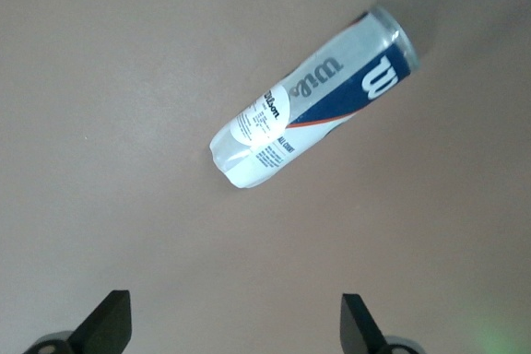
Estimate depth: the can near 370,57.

31.8 cm

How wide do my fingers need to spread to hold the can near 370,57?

6.8 cm

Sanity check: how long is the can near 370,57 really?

21.5 cm

